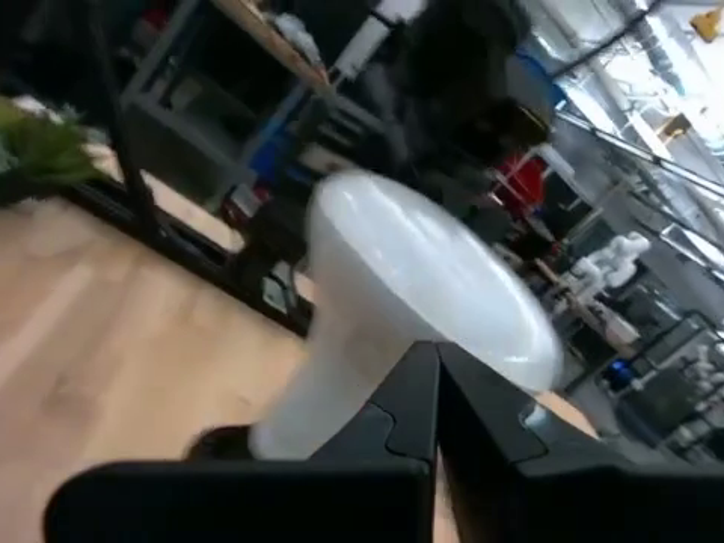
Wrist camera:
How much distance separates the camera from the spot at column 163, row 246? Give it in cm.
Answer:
62.4 centimeters from the camera.
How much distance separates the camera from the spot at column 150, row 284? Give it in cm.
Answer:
57.0 centimeters from the camera.
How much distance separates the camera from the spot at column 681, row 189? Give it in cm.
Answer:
459.0 centimeters from the camera.
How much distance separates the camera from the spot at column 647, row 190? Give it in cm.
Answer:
465.6 centimeters from the camera.
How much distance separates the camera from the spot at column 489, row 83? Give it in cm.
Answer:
26.9 centimeters from the camera.
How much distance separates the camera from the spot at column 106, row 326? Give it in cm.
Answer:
48.1 centimeters from the camera.
